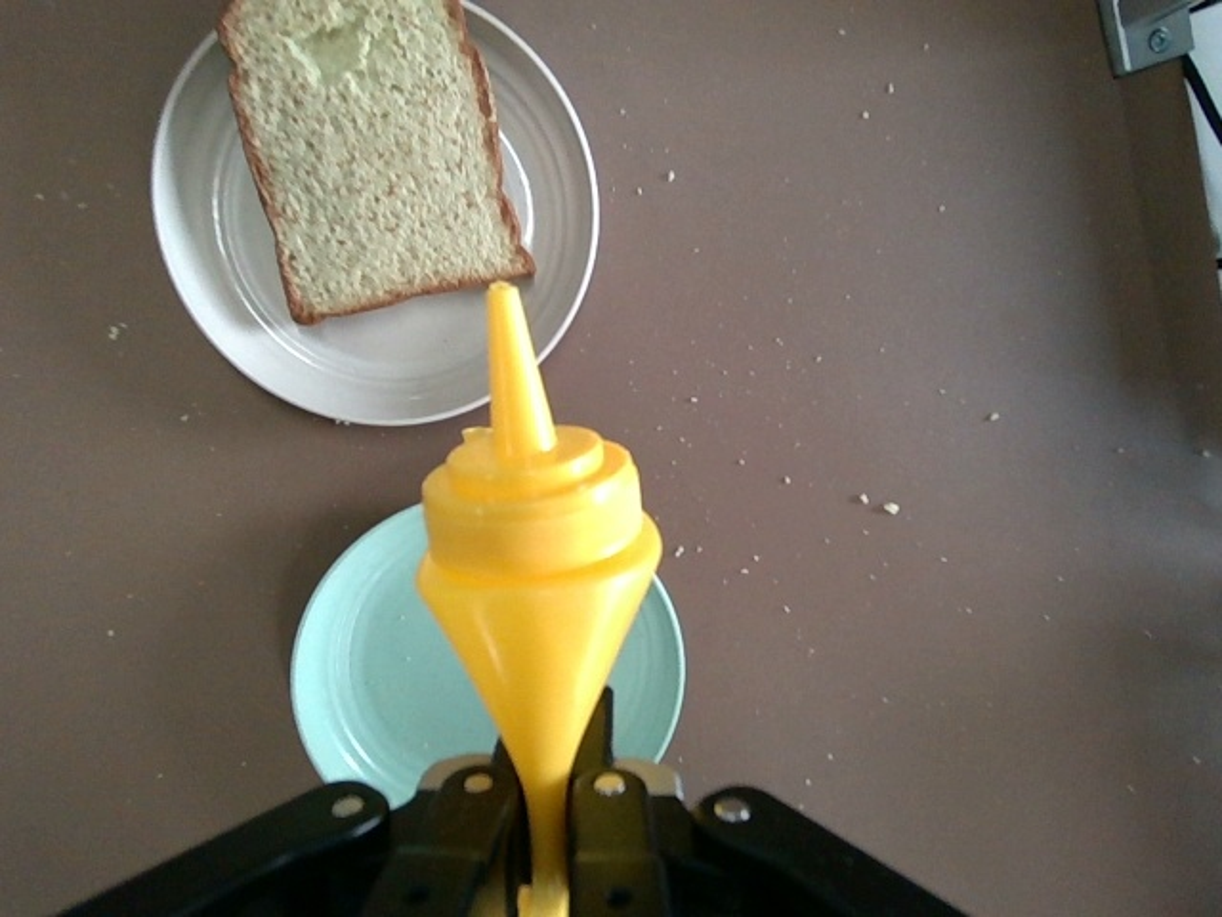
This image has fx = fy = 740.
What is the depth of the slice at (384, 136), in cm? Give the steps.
Real span ≈ 10.8 cm
Edge pixels: (253, 169), (494, 109)
Apparent span = √((494 - 253)² + (169 - 109)²) = 248 px
Distance = focal length × real span / apparent span = 740 × 10.8 / 248 = 32.2 cm
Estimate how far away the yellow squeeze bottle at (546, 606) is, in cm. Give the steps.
Real span ≈ 3.8 cm
Edge pixels: (418, 572), (628, 628)
Apparent span = √((628 - 418)² + (628 - 572)²) = 217 px
Distance = focal length × real span / apparent span = 740 × 3.8 / 217 = 13.0 cm
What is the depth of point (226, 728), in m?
0.386
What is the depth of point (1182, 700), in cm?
45.8
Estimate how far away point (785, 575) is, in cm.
41.2
